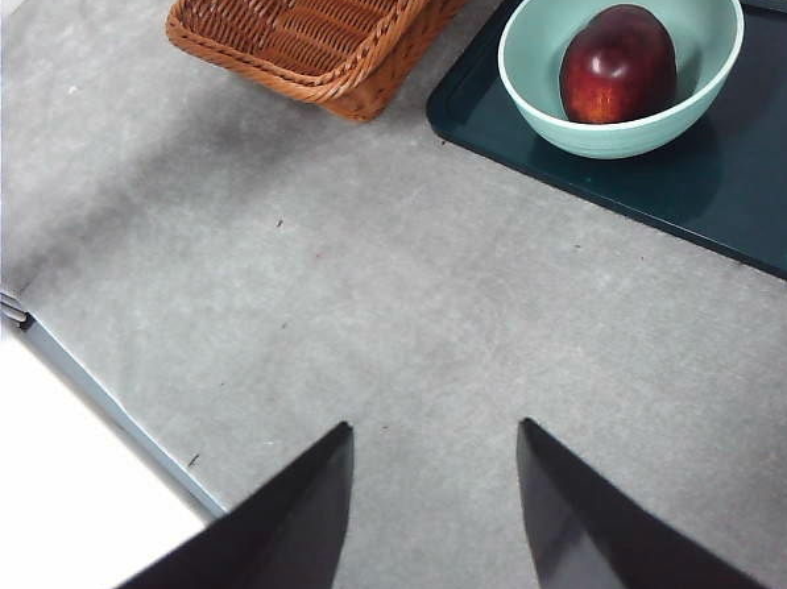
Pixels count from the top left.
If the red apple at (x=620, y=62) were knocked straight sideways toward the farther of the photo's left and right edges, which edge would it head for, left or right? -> left
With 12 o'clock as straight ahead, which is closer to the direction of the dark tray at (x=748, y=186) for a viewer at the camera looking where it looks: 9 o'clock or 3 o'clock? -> 3 o'clock
